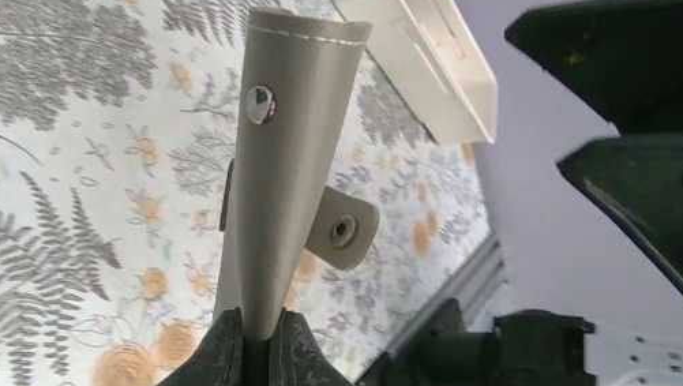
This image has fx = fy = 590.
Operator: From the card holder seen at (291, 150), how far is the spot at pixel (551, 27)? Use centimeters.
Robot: 15.7 cm
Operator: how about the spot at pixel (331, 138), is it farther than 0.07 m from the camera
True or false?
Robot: true
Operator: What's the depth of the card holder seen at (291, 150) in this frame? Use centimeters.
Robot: 10.6 cm
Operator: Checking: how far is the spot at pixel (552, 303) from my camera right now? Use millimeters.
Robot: 859 mm
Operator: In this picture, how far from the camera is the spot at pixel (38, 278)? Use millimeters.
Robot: 262 mm
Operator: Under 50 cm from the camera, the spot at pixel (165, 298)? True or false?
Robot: true
